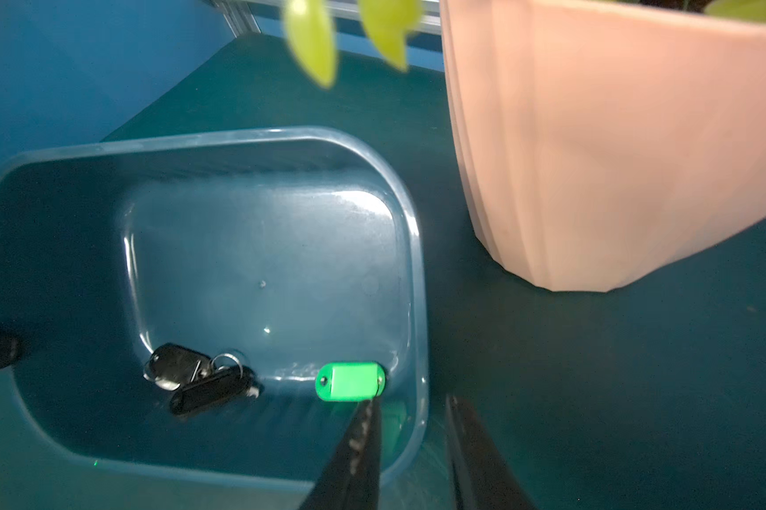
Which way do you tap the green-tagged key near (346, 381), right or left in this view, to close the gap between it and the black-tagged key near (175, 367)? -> left
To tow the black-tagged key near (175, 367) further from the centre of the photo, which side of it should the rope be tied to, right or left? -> left
